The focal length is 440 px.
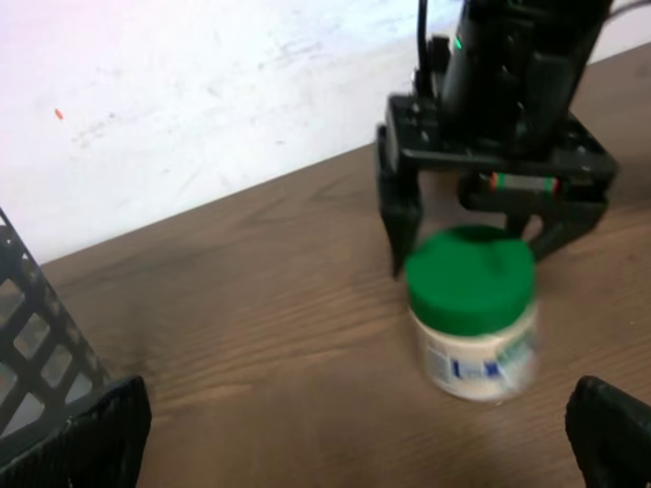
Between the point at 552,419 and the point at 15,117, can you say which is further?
the point at 15,117

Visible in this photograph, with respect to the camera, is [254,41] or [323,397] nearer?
[323,397]

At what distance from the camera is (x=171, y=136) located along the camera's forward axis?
56.3 cm

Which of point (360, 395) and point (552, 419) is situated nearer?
point (552, 419)

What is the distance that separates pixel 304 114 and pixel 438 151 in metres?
0.41

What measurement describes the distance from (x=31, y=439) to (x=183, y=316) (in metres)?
0.36

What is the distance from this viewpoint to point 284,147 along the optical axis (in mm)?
594

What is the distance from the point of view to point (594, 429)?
8.2cm

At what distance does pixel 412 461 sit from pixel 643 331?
16.2 cm

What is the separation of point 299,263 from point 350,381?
0.518ft

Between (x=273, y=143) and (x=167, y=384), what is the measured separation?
13.57 inches

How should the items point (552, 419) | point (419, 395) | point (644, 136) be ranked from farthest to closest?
point (644, 136) > point (419, 395) > point (552, 419)

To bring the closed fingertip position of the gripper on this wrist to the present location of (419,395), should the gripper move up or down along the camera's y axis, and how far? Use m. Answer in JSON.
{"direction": "down", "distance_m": 0.061}

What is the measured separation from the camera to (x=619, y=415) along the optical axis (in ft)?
0.24

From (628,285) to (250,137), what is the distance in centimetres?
45.5

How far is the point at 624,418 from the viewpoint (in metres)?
0.07

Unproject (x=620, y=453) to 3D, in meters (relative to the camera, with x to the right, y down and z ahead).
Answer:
(0.053, 0.037, 0.074)

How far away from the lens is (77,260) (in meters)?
0.59

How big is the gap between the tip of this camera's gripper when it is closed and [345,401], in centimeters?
20.3

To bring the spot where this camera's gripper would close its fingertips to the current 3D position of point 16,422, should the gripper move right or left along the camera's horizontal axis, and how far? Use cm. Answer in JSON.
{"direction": "left", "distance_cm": 15.1}

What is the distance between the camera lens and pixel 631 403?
75 mm

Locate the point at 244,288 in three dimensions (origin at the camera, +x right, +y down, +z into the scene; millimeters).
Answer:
(-76, 42, 426)

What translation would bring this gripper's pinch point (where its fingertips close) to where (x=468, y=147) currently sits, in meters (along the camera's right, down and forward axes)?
(0.059, -0.077, 0.099)

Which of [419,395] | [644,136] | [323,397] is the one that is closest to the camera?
[419,395]

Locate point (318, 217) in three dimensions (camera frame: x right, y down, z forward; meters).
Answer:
(-0.008, -0.030, 0.494)

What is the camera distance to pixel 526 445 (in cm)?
22.7

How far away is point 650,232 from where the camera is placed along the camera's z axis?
1.044 feet
